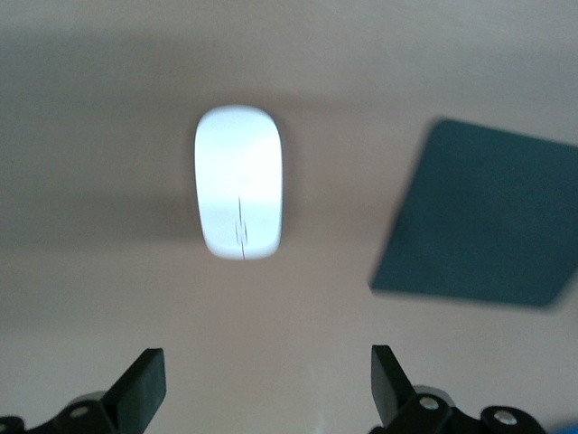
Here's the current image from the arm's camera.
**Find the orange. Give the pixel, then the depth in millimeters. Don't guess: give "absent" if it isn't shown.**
absent

